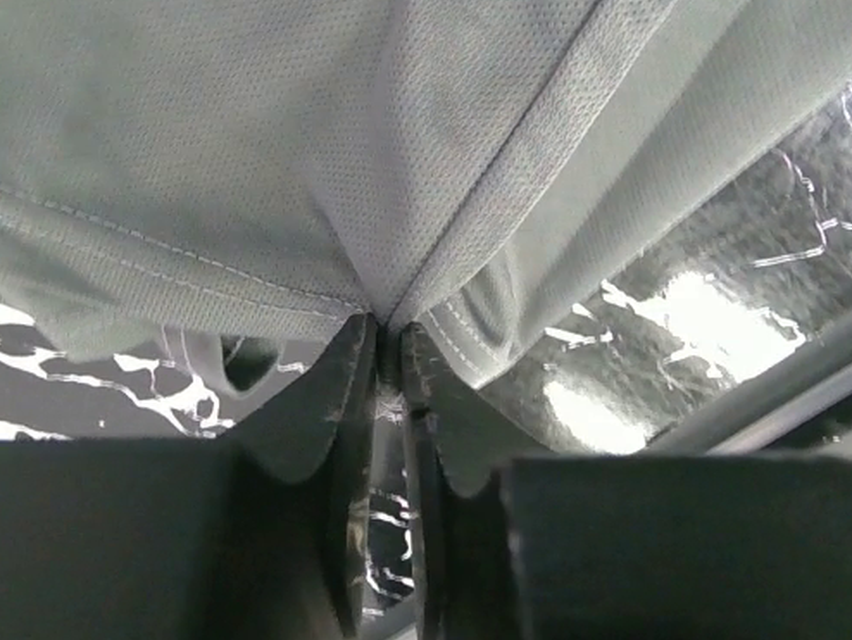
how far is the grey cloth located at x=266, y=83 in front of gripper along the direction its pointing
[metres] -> 0.046
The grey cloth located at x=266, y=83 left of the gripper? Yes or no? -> yes
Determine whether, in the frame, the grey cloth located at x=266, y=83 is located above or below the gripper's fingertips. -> above
